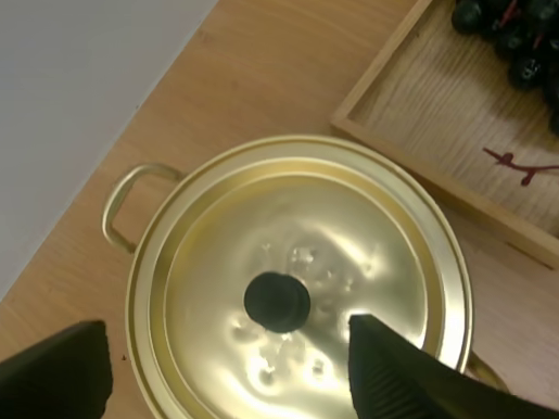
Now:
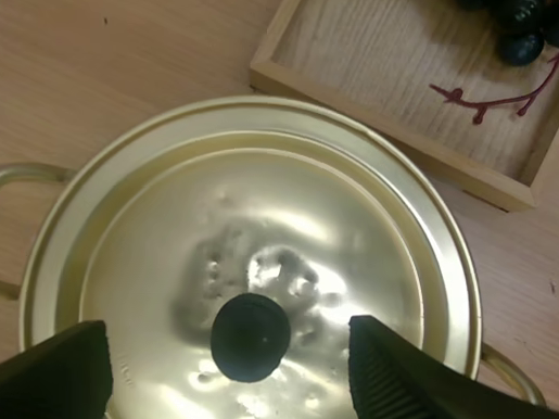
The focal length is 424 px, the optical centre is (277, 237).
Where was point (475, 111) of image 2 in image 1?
[525, 174]
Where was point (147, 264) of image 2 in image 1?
[221, 244]
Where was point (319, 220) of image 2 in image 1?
[350, 231]
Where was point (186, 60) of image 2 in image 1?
[287, 115]
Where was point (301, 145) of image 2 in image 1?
[345, 174]
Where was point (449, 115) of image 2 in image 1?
[499, 175]
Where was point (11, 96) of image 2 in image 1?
[164, 130]
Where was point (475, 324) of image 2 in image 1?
[468, 335]
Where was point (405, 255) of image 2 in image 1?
[416, 269]
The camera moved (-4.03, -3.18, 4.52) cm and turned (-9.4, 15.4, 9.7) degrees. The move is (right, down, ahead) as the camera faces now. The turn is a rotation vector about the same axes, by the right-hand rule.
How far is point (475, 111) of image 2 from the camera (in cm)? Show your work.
Same point in image 1: (525, 174)
Lens distortion: small
Corrected for the turn = (525, 174) rotated by (9.4, -15.4, -9.7) degrees = (379, 82)
Disparity in x = 379 - 475 = -96 px
Pixels from centre = 379 - 277 = 102 px
Depth = (focal length * move right - pixels from centre * move ahead) / disparity = (424 * (-4.03) - 102 * 4.52) / (-96) = (-1708.72 - 461.04) / (-96) = -2169.76 / (-96) = 22.6 cm
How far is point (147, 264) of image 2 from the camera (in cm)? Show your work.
Same point in image 1: (221, 244)
Lens distortion: small
Corrected for the turn = (221, 244) rotated by (9.4, -15.4, -9.7) degrees = (93, 192)
Disparity in y = 192 - 264 = -72 px
Pixels from centre = 192 - 237 = -45 px
Depth = (focal length * move down - pixels from centre * move ahead) / disparity = (424 * (-3.18) - (-45) * 4.52) / (-72) = (-1348.32 - (-203.4)) / (-72) = -1144.92 / (-72) = 15.9 cm
